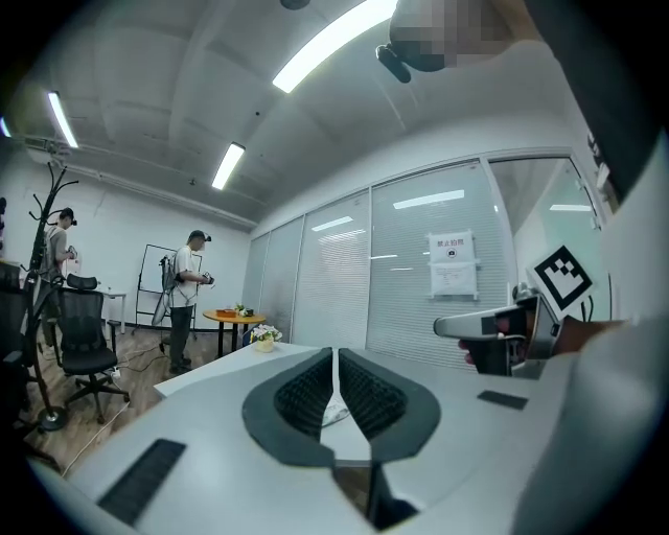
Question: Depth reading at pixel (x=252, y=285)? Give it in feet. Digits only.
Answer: 11.2

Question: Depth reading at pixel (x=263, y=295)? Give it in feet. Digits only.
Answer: 9.5

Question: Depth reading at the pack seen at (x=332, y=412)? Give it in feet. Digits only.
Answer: 1.5

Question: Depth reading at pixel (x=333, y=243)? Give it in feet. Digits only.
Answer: 6.1

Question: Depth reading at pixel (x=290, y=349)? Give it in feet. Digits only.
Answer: 3.9

